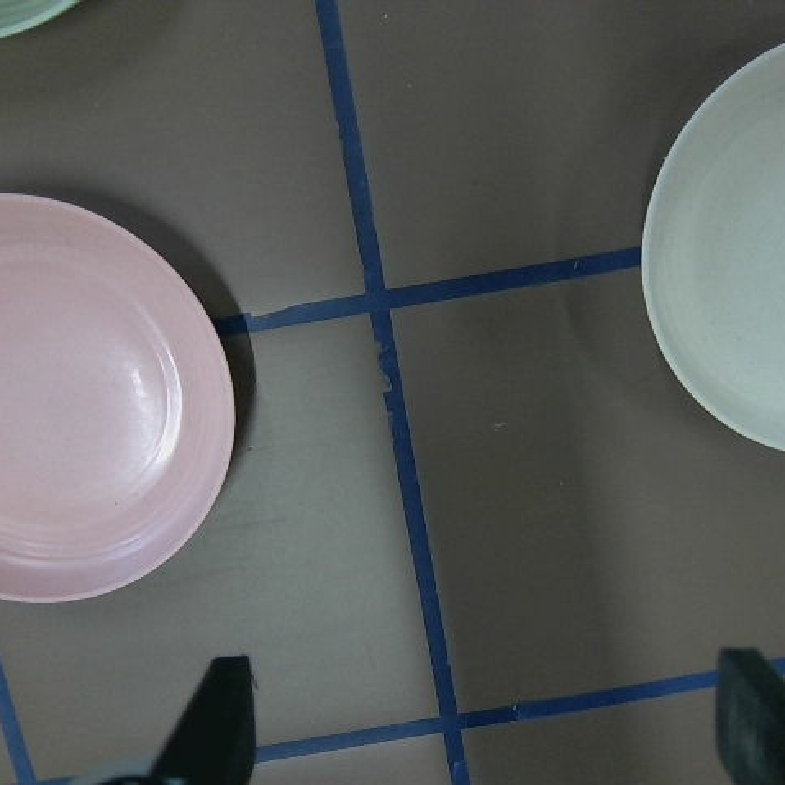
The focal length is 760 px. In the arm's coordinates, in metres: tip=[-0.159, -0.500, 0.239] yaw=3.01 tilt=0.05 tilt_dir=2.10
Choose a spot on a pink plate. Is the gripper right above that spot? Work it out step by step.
Pink plate: at (64, 400)
Going straight down, the gripper lands at: (434, 437)
Offset right in the picture ≈ -0.189 m
Offset up in the picture ≈ 0.024 m
Picture right, in the arm's axes = (cos(yaw), sin(yaw)) = (cos(3.01), sin(3.01)) = (-0.991, 0.131)
Picture up, in the arm's axes = (-sin(yaw), cos(yaw)) = (-0.131, -0.991)
Move = offset right × picture right + offset up × picture up = -0.189 × (-0.991, 0.131) + 0.024 × (-0.131, -0.991) = (0.184, -0.049) m
Target = tip + move = (-0.159, -0.500) + (0.184, -0.049) = (0.025, -0.549) m
Length of the move = √(0.184² + (-0.049)²) = 0.190 m
Lined up (within 0.02 m)? 0.190 ≥ 0.02, so no
